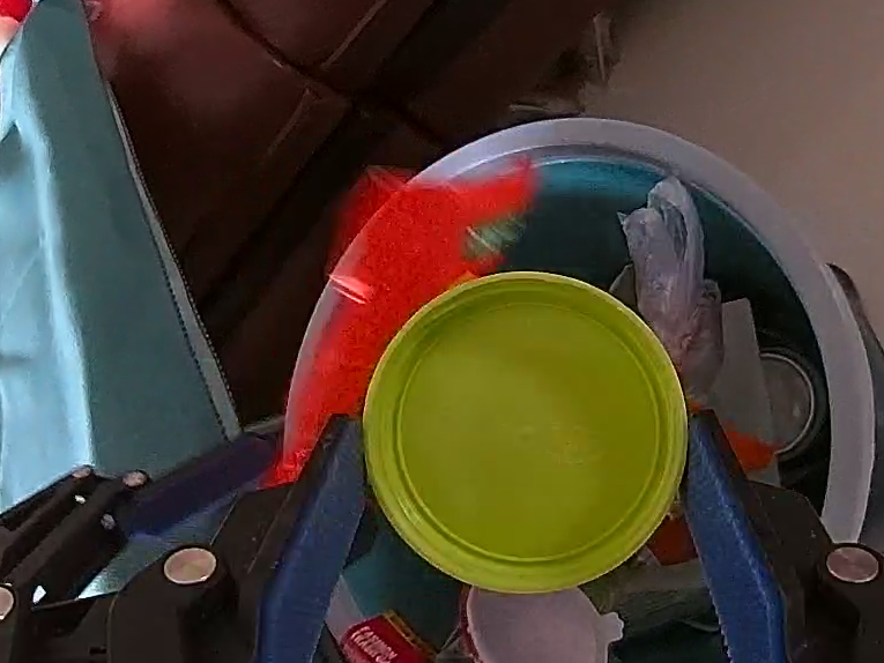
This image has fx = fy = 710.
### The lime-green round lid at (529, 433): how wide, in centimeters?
Around 5.7 cm.

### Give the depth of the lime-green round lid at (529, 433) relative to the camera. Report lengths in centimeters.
Around 12.5 cm.

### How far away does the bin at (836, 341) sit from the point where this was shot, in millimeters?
Around 186 mm.

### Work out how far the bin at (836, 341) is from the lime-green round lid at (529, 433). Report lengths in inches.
Around 4.2 in.

